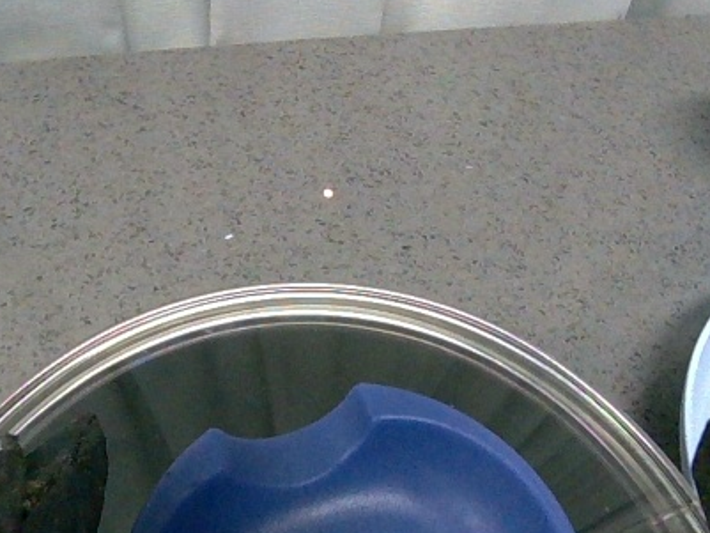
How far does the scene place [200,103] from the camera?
359 mm

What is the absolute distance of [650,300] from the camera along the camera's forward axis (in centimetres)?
30.7

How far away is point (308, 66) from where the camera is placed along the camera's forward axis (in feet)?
1.276

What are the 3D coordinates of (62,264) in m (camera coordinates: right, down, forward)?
(-0.119, -0.001, 0.283)

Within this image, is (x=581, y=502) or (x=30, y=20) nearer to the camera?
(x=581, y=502)

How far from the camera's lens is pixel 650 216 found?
0.344m

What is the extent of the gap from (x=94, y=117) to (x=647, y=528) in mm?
301

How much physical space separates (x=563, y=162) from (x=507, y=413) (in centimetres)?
22.8

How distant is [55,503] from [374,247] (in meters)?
0.235

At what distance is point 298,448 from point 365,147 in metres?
0.265

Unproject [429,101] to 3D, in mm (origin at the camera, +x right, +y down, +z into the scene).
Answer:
(39, -87, 382)

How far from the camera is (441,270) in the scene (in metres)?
0.304

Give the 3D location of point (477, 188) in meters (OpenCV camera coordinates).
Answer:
(0.058, -0.037, 0.342)

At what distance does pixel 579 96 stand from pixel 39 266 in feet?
0.966

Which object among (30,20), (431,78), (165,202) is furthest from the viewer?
(431,78)

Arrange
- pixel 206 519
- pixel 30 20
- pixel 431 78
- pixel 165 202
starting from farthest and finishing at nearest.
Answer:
pixel 431 78 → pixel 30 20 → pixel 165 202 → pixel 206 519

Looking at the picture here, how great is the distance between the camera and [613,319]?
29.8 cm

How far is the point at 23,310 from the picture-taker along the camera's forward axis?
0.874ft

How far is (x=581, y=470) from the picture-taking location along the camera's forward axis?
0.154 meters

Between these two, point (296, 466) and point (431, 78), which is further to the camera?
point (431, 78)

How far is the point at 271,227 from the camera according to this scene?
12.20 inches

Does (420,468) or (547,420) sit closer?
(420,468)

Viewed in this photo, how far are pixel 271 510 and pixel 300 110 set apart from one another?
291 millimetres
